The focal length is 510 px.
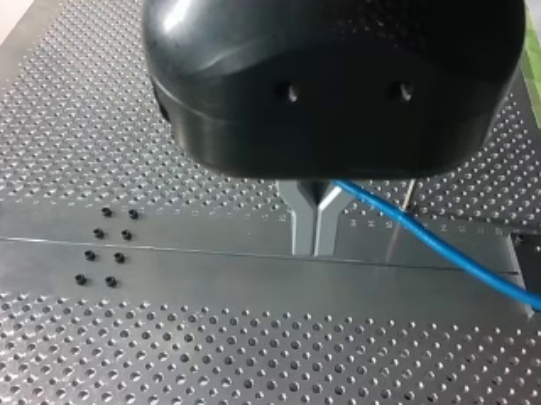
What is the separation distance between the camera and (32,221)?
0.569 metres

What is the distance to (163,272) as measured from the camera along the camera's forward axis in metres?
0.526

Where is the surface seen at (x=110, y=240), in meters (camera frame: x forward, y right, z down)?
(0.553, -0.171, 0.041)

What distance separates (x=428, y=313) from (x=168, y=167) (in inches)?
13.52

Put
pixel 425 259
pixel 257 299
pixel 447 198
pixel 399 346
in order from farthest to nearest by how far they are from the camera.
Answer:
1. pixel 447 198
2. pixel 425 259
3. pixel 257 299
4. pixel 399 346

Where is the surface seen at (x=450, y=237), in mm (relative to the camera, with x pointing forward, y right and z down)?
(562, 198, 38)

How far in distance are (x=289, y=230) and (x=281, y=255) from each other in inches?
1.40

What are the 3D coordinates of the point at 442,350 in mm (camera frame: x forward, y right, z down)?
(471, 159, 137)

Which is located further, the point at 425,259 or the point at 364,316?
the point at 425,259

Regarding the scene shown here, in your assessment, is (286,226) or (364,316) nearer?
(364,316)

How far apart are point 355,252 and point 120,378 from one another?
26.3 centimetres

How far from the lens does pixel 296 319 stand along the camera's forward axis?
19.31 inches

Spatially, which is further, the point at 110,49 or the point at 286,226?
the point at 110,49

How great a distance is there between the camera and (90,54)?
2.586ft

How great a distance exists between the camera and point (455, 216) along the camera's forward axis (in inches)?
22.92

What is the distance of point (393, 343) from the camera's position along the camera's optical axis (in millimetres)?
475

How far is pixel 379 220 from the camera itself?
57.7 centimetres

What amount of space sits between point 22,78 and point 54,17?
170mm

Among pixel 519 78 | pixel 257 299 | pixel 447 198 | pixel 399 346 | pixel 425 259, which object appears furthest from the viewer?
pixel 519 78

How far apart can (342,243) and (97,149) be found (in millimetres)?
330

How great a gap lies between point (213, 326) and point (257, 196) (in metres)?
0.173

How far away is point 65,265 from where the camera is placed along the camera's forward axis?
1.737 ft

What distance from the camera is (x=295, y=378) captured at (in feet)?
1.481
